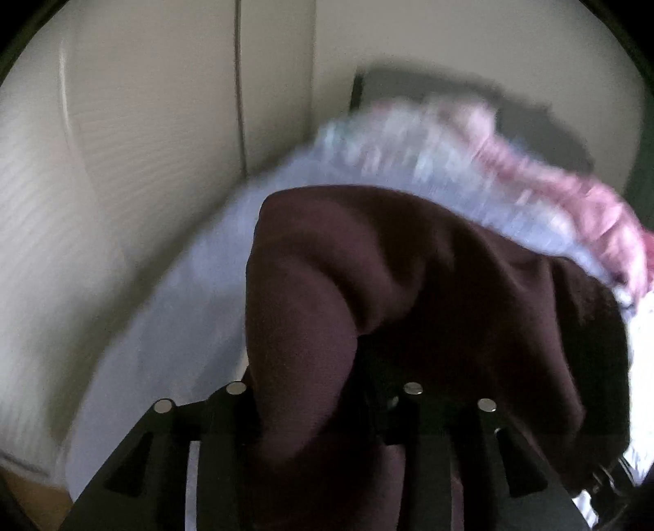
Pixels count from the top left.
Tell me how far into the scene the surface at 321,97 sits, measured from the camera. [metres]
1.568
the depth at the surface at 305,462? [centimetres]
6.3
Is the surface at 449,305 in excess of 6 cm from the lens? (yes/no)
yes
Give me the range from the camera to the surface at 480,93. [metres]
1.029
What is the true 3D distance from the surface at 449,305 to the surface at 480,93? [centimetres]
175.2
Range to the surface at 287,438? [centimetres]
6.6
